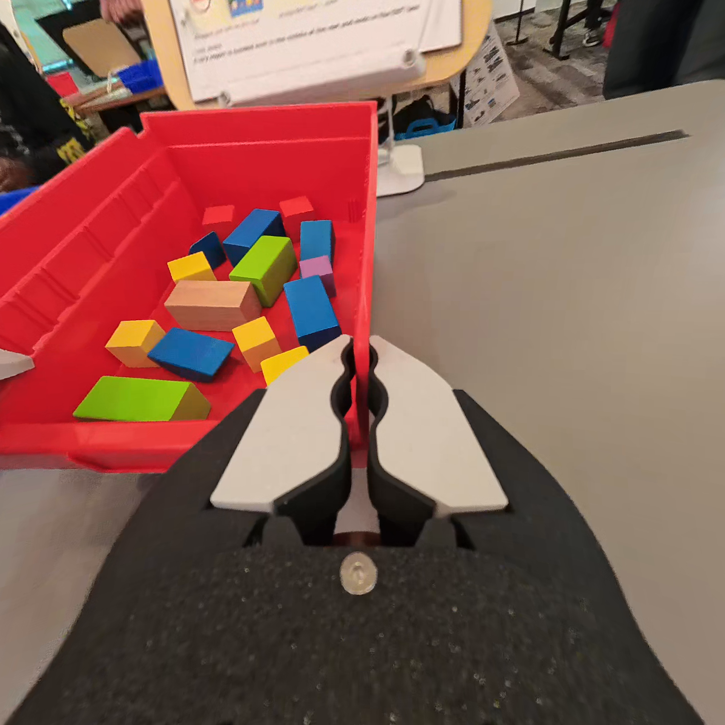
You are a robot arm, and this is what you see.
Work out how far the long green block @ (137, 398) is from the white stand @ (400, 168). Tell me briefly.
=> Around 44.7 cm, point to point.
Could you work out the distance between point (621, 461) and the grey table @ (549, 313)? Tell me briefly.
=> Around 11.7 cm, point to point.
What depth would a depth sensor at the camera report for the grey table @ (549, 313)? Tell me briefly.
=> Maybe 23.8 cm.
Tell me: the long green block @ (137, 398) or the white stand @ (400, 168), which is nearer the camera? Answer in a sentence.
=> The long green block is nearer.
